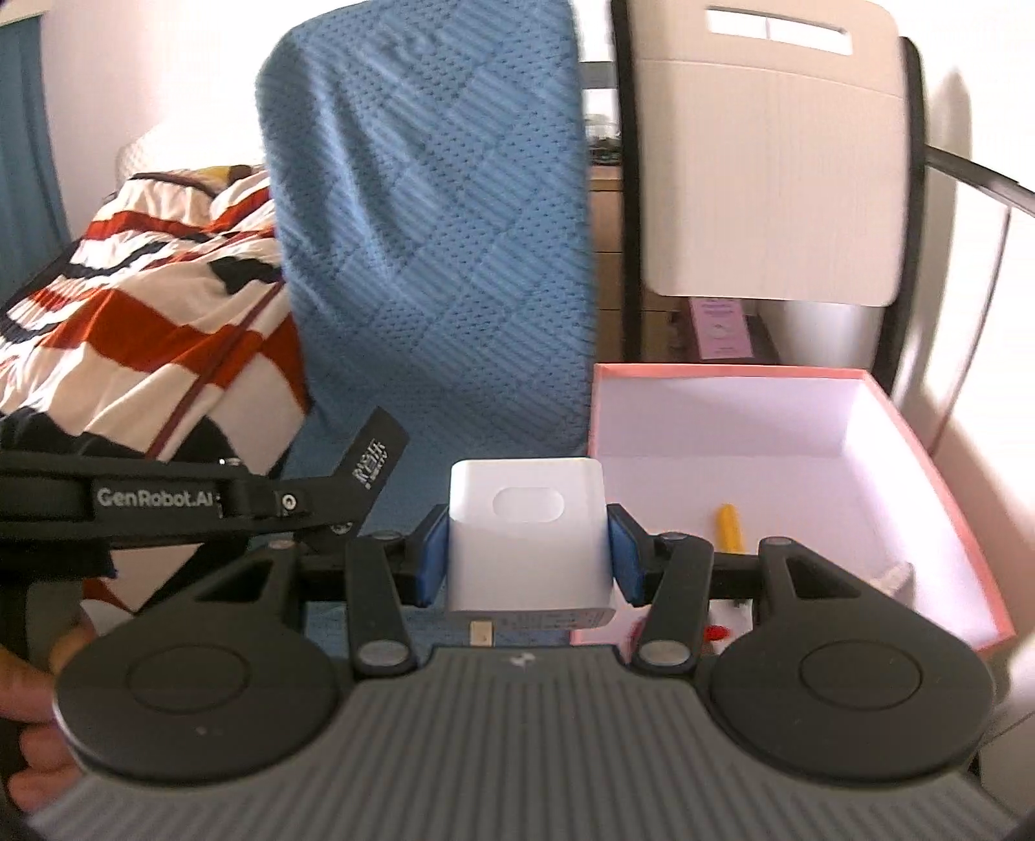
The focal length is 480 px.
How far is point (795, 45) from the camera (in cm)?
27.4
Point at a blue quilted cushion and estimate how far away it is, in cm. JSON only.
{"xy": [440, 246], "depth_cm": 42.5}
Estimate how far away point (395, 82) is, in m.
0.352
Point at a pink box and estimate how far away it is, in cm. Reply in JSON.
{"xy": [927, 470], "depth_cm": 28.9}
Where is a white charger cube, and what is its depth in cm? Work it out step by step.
Pixel: (529, 537)
Opposite edges: (526, 459), (529, 629)
Apparent size = √((529 - 526)² + (629 - 459)²) = 170 px
Physical size ≈ 4.4 cm
Distance from the camera = focal length × physical size / apparent size = 480 × 4.4 / 170 = 12.4 cm
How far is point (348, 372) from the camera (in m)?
0.496
